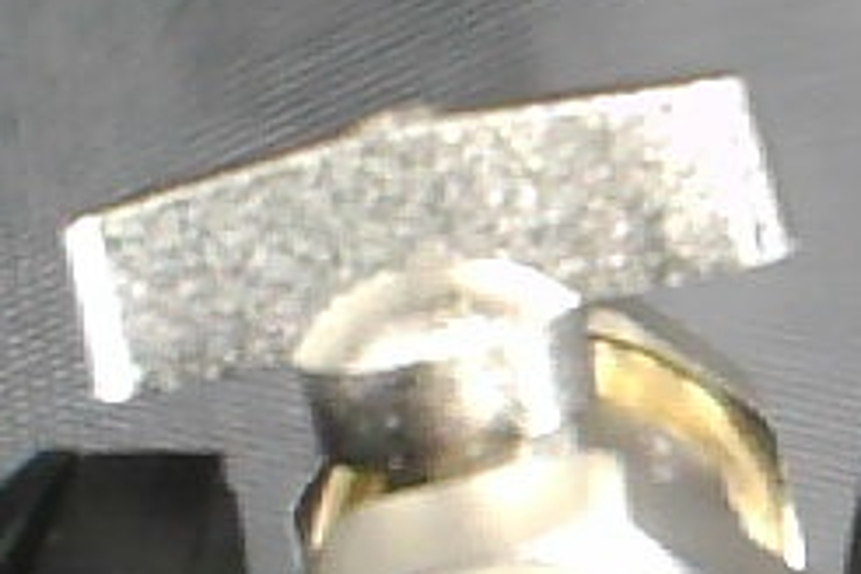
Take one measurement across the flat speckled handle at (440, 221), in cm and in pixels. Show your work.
Actual size ≈ 4.7 cm
Edges: (78, 307), (763, 145)
Apparent size = sqrt((763 - 78)^2 + (307 - 145)^2) = 704 px
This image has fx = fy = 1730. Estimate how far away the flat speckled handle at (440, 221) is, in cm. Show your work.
Depth = focal length * actual size / apparent size = 1730 * 4.7 / 704 = 11.5 cm
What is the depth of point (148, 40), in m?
0.20
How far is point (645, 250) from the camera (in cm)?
11.0
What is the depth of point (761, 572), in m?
0.10
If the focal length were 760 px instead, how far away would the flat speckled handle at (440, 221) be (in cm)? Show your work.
Depth = focal length * actual size / apparent size = 760 * 4.7 / 704 = 5.1 cm
